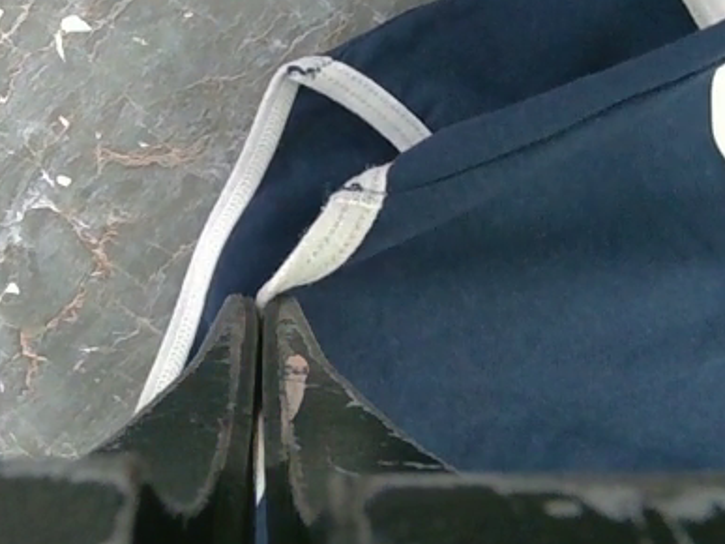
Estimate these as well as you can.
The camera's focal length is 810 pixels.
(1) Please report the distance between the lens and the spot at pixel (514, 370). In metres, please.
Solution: 0.19 metres
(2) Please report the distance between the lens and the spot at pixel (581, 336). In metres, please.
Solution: 0.19 metres
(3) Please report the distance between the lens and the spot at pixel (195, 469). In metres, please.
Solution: 0.08 metres
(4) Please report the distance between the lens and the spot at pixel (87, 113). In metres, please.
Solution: 0.21 metres
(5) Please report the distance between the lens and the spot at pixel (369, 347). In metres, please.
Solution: 0.19 metres
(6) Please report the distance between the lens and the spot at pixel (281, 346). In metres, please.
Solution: 0.12 metres
